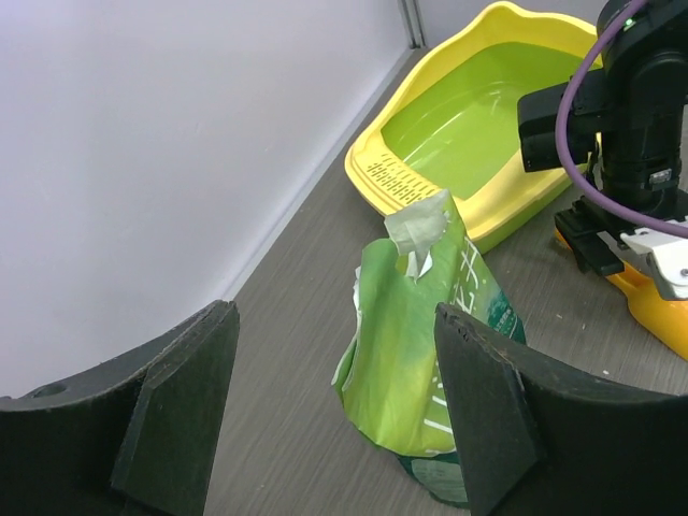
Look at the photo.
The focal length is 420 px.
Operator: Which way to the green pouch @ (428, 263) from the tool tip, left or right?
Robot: right
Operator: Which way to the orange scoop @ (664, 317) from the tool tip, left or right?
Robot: right
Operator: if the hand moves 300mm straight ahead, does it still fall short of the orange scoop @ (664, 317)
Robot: no
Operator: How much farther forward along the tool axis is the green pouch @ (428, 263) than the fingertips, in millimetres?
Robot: 124mm
